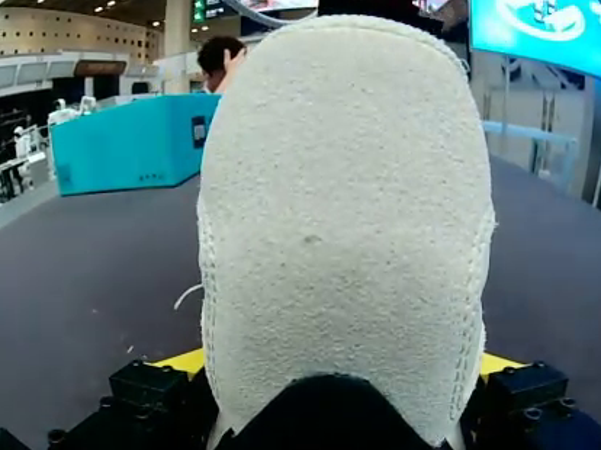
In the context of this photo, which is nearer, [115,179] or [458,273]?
[458,273]

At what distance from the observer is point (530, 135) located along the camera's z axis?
5.955ft

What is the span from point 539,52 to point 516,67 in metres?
3.007

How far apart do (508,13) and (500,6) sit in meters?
0.056

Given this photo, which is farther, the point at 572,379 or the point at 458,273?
the point at 572,379

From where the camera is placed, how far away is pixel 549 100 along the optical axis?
98.38 inches

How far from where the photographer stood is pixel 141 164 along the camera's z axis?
431 mm

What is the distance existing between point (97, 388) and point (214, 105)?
1.785 feet

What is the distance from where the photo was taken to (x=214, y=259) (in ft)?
0.204

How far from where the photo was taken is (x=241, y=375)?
0.062m

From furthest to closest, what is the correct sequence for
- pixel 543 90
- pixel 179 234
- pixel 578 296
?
pixel 543 90 > pixel 179 234 > pixel 578 296

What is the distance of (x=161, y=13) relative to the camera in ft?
18.062

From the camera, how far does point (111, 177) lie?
1.465 ft

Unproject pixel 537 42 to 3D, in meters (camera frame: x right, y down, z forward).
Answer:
(1.094, -0.904, 0.944)

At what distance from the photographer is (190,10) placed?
5.422 metres

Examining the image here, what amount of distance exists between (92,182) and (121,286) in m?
0.376

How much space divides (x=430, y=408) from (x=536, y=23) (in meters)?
1.719

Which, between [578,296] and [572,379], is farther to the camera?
[578,296]

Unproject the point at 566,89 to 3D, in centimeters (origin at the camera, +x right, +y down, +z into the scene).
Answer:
(281.0, -153.8, 213.9)

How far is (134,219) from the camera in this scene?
0.321 meters

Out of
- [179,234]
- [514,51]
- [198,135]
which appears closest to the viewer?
[179,234]

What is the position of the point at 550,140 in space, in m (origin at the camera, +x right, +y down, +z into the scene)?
(2.019, -0.731, 1.830)

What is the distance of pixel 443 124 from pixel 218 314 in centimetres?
6.1
